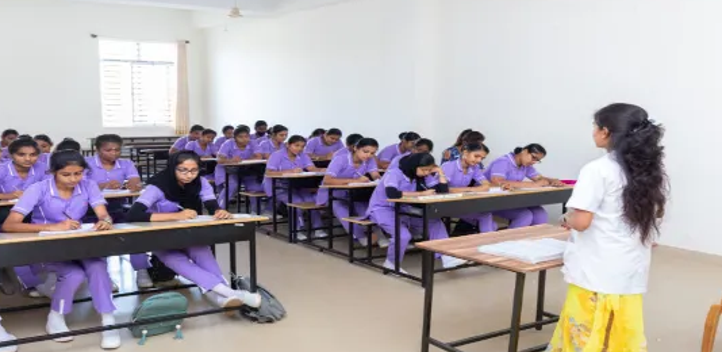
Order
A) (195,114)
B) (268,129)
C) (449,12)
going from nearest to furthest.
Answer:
(449,12), (268,129), (195,114)

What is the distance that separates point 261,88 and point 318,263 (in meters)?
6.36

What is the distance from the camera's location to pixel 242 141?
24.7 ft

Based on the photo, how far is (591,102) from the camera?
6000 mm

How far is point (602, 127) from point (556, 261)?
60cm

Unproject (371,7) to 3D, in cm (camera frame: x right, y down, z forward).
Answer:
(13, -227, 810)

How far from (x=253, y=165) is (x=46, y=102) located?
18.3ft

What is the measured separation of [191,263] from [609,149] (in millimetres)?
2340

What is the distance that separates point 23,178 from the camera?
4.28 metres

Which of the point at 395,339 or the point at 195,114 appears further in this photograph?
the point at 195,114

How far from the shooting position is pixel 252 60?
35.6 feet

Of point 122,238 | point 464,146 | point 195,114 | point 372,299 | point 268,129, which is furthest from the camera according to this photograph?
point 195,114

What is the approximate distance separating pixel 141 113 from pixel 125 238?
9.19 m

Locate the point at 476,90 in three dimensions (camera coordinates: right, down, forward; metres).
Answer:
(1.33, -1.00, 7.06)

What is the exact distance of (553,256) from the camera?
8.58 feet

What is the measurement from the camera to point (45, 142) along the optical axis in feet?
18.5

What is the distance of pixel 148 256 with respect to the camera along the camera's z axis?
4.11 metres

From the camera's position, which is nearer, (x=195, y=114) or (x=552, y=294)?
(x=552, y=294)

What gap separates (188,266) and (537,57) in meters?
4.50

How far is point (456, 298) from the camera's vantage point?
3995 mm

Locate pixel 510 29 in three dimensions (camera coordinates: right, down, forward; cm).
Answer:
(162, -160, 666)

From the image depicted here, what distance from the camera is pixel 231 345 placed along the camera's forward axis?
3098 mm
